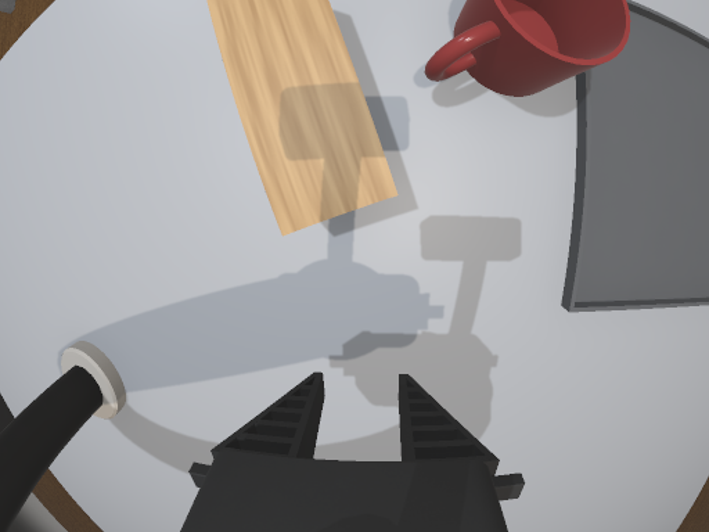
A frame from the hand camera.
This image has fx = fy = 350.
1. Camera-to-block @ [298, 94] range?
~0.144 m
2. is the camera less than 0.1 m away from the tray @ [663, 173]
no
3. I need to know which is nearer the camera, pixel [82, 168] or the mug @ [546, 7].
the mug @ [546, 7]
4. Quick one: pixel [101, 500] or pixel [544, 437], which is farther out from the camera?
pixel [101, 500]
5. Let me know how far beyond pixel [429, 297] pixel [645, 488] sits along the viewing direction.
~0.048 m
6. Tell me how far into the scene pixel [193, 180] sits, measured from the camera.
~0.235 m
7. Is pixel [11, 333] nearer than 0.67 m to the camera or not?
yes
